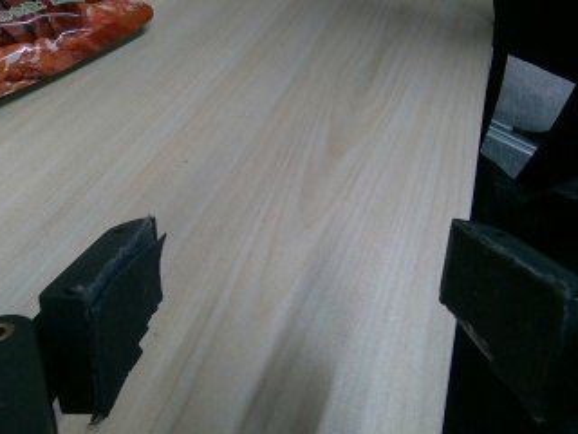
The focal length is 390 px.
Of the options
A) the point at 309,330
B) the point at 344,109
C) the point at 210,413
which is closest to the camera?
the point at 210,413

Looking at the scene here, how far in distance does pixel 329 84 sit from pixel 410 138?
5.1cm

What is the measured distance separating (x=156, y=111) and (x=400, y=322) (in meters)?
0.13

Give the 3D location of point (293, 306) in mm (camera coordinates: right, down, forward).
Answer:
(1, 31, 138)

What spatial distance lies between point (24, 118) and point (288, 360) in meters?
0.14

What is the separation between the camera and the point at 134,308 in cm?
7.4

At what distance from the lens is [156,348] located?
0.390 feet

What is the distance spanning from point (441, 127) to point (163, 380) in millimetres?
183

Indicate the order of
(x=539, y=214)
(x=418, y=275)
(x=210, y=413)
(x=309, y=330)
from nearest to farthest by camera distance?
(x=210, y=413) → (x=309, y=330) → (x=418, y=275) → (x=539, y=214)

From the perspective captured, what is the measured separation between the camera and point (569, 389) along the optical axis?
0.220 feet

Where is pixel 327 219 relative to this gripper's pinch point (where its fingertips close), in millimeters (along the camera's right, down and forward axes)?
(12, -5, 49)

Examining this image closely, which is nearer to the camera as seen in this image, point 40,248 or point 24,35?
point 40,248

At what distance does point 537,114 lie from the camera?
138.9cm

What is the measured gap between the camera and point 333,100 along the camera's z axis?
0.20 metres

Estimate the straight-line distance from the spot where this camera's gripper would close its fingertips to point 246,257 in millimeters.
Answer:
38

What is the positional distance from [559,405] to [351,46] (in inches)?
8.39

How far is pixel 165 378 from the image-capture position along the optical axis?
115mm

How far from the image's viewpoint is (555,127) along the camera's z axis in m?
0.38

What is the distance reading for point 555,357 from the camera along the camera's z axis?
0.07 meters

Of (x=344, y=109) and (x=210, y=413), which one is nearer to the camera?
(x=210, y=413)

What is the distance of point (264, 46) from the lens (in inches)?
8.40

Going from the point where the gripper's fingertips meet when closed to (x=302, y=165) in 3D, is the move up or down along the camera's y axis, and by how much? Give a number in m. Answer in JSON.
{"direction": "up", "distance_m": 0.029}

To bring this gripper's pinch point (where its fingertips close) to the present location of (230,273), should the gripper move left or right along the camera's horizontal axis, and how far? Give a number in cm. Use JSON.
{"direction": "left", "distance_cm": 2.5}

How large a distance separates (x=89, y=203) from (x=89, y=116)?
4.4cm

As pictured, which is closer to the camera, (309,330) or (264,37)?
(309,330)

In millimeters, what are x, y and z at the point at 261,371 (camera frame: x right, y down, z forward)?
(-9, 49, 123)

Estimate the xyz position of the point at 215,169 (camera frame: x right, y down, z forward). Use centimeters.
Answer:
(-3.1, -2.0, 16.2)
